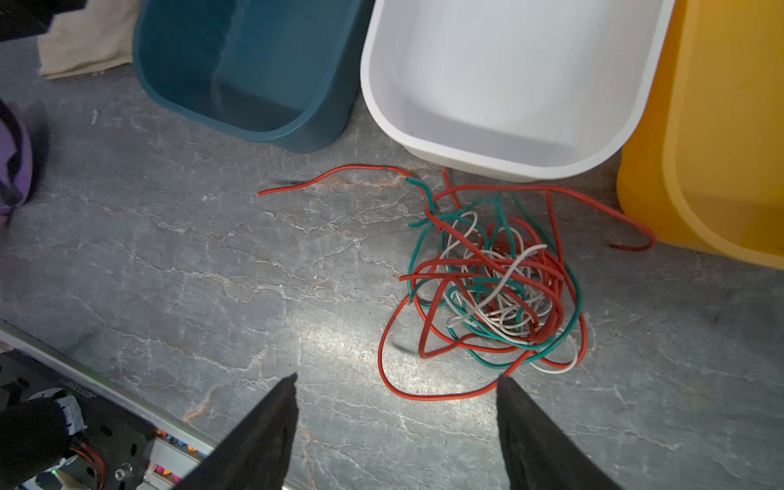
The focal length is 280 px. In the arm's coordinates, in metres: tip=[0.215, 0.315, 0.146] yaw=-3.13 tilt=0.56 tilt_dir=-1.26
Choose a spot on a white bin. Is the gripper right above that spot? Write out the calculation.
White bin: pixel (507, 89)
Where the gripper would land: (422, 313)
Gap right in the picture: about 0.070 m
Gap up in the picture: about 0.167 m
Picture right, in the arm's axes = (cos(yaw), sin(yaw)) = (cos(-3.13), sin(-3.13)) = (-1.000, -0.012)
Picture up, in the arm's axes = (-sin(yaw), cos(yaw)) = (0.012, -1.000)
Move = gap right * picture right + gap up * picture up = 0.070 * (-1.000, -0.012) + 0.167 * (0.012, -1.000) = (-0.068, -0.168) m
Target = tip + move = (0.215, 0.315) + (-0.068, -0.168) = (0.147, 0.147) m
Length of the move = sqrt((-0.068)^2 + (-0.168)^2) = 0.181 m
Lined up (within 0.02 m)? 0.181 >= 0.02, so no
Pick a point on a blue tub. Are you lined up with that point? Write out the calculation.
Blue tub: pixel (251, 65)
Where the gripper would land: (422, 313)
Gap right in the picture: about -0.157 m
Gap up in the picture: about 0.210 m
Picture right, in the arm's axes = (cos(yaw), sin(yaw)) = (cos(-3.13), sin(-3.13)) = (-1.000, -0.012)
Picture up, in the arm's axes = (-sin(yaw), cos(yaw)) = (0.012, -1.000)
Move = gap right * picture right + gap up * picture up = -0.157 * (-1.000, -0.012) + 0.210 * (0.012, -1.000) = (0.160, -0.208) m
Target = tip + move = (0.215, 0.315) + (0.160, -0.208) = (0.375, 0.107) m
Length of the move = sqrt(0.160^2 + (-0.208)^2) = 0.262 m
Lined up (within 0.02 m)? 0.262 >= 0.02, so no
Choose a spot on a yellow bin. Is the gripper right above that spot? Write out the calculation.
Yellow bin: pixel (700, 177)
Where the gripper would land: (422, 313)
Gap right in the picture: about 0.198 m
Gap up in the picture: about 0.094 m
Picture right, in the arm's axes = (cos(yaw), sin(yaw)) = (cos(-3.13), sin(-3.13)) = (-1.000, -0.012)
Picture up, in the arm's axes = (-sin(yaw), cos(yaw)) = (0.012, -1.000)
Move = gap right * picture right + gap up * picture up = 0.198 * (-1.000, -0.012) + 0.094 * (0.012, -1.000) = (-0.197, -0.096) m
Target = tip + move = (0.215, 0.315) + (-0.197, -0.096) = (0.018, 0.219) m
Length of the move = sqrt((-0.197)^2 + (-0.096)^2) = 0.219 m
Lined up (within 0.02 m)? 0.219 >= 0.02, so no
